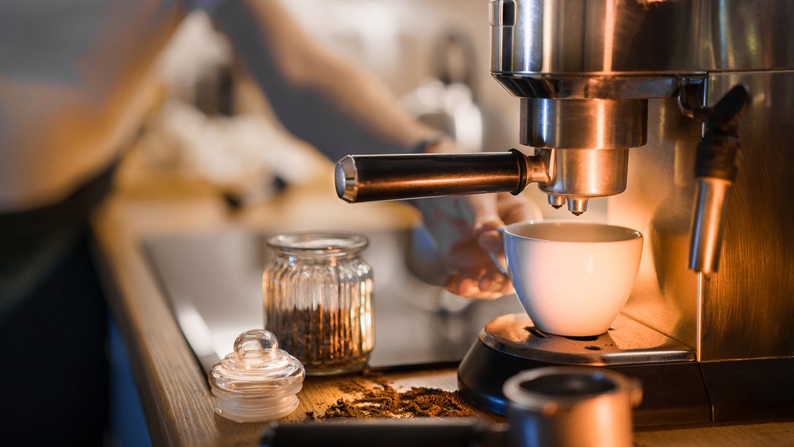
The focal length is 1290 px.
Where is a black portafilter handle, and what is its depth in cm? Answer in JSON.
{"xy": [388, 434], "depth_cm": 72.6}
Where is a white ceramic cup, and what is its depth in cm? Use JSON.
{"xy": [572, 273], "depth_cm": 81.3}
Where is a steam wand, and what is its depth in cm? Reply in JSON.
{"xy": [714, 176], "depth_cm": 71.4}
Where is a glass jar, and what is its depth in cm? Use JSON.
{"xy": [321, 300], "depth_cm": 90.9}
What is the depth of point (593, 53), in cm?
78.1
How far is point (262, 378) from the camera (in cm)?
82.1
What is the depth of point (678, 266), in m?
0.846
